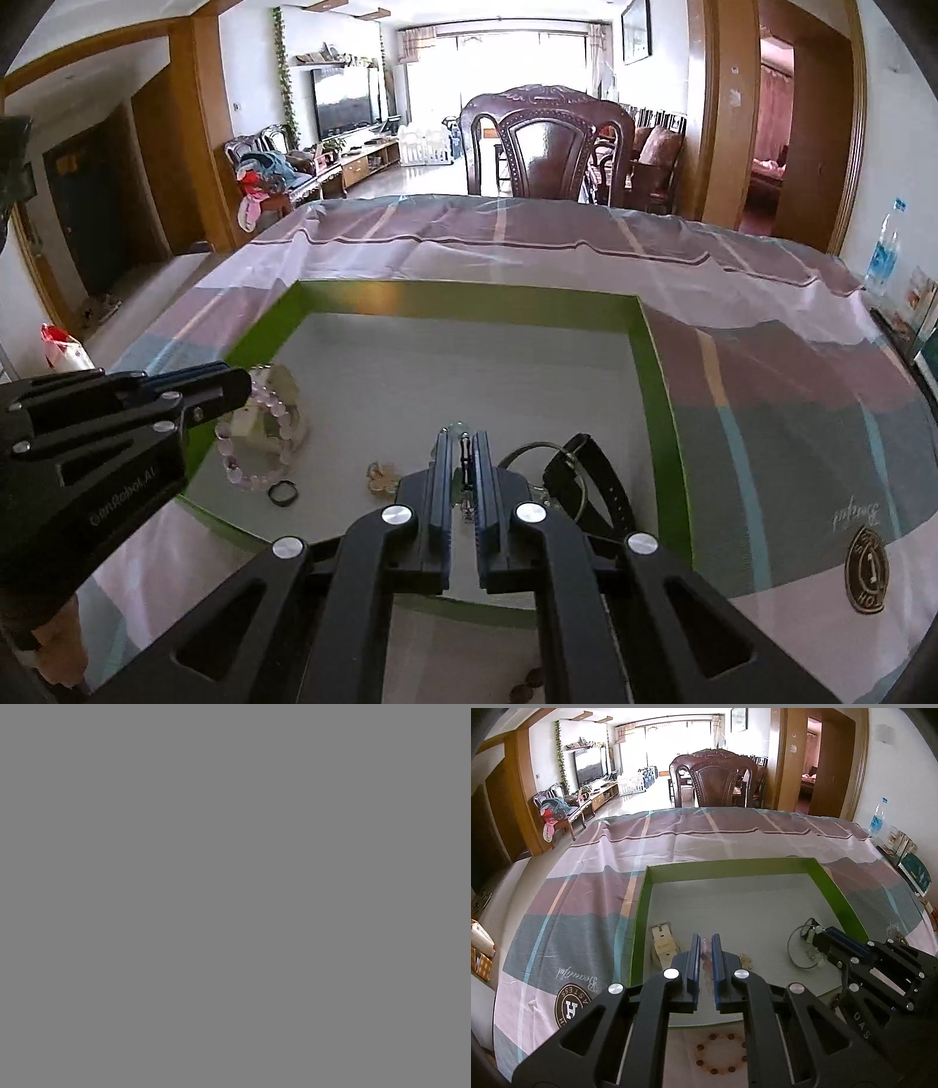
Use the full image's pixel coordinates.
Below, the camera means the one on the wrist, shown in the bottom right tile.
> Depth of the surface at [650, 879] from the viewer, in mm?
252 millimeters
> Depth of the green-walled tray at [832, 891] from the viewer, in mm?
225 millimeters
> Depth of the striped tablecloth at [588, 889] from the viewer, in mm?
313 millimeters
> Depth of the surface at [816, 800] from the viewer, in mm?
2479 millimeters
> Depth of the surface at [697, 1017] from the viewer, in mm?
169 millimeters
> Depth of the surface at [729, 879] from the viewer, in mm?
275 millimeters
